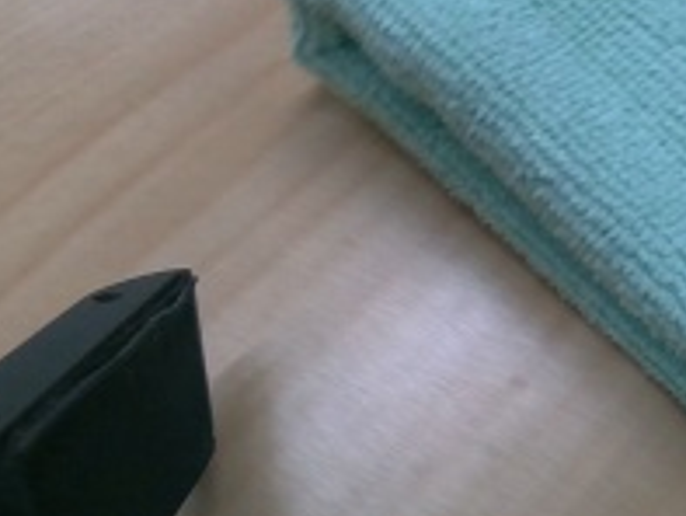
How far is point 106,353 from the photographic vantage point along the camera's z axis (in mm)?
78

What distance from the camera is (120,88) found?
136mm

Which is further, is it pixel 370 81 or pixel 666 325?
pixel 370 81

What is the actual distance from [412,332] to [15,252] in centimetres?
6.1

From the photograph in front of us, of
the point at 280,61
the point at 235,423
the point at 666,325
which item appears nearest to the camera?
the point at 666,325

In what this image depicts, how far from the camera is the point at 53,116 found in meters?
0.14

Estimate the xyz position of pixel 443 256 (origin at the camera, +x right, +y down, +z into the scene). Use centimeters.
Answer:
(1.5, 0.0, 11.3)

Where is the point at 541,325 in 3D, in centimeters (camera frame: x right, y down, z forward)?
(2.8, 1.0, 10.6)

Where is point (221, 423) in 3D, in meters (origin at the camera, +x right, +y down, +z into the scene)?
(-0.016, 0.023, 0.107)

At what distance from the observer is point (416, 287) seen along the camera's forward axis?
111 millimetres

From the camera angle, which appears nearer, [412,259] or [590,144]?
[590,144]

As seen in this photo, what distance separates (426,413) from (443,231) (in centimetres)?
2.8

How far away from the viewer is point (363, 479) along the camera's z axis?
0.10 m

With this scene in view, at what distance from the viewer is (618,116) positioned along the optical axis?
94 mm

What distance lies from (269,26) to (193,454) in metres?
0.08

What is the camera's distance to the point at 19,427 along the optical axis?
0.07m

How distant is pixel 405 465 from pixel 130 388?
39 millimetres

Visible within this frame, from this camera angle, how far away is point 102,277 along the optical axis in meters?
0.12

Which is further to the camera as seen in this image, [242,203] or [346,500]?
[242,203]

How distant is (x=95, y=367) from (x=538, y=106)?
5.9cm

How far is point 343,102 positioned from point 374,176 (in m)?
0.01

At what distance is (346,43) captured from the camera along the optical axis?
0.397ft

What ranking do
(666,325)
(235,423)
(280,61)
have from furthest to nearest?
(280,61), (235,423), (666,325)
